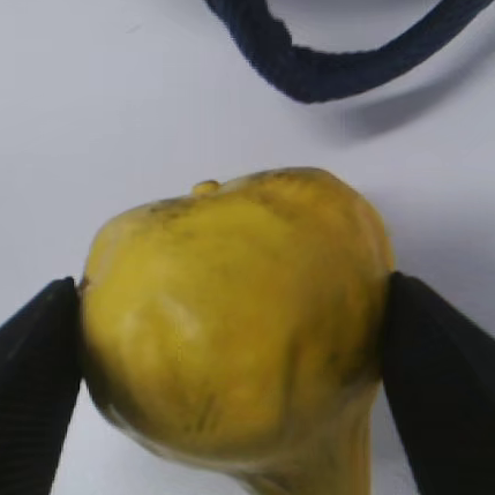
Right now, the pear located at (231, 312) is 0.030 metres from the gripper tips.
